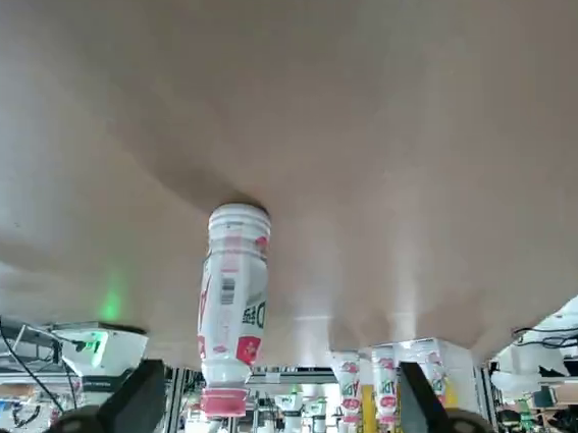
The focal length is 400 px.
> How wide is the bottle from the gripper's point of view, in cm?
That'd be about 6.1 cm.
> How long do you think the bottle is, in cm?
It's 20.2 cm long.
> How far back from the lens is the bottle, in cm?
Around 36.2 cm.
